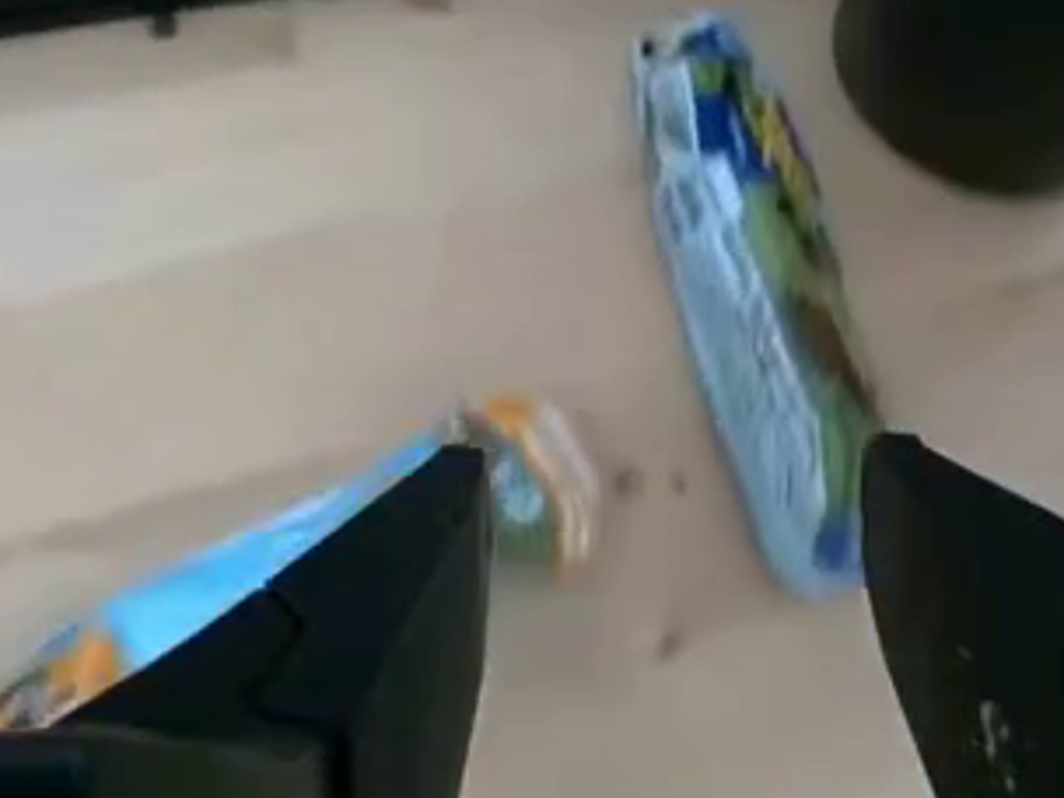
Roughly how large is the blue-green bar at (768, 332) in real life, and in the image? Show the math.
True size ~ 13.1 cm
Edges: (686, 23), (836, 584)
Size in pixels = sqrt((836 - 686)**2 + (584 - 23)**2) = 581 px
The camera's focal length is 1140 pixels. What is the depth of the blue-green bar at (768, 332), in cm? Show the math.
Depth = focal length * true size / size in pixels = 1140 * 13.1 / 581 = 25.7 cm
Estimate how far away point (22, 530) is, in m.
0.214
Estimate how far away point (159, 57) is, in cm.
26.3
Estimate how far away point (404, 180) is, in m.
0.260
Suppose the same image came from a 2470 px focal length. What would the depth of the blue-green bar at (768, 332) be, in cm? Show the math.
Depth = focal length * true size / size in pixels = 2470 * 13.1 / 581 = 55.7 cm
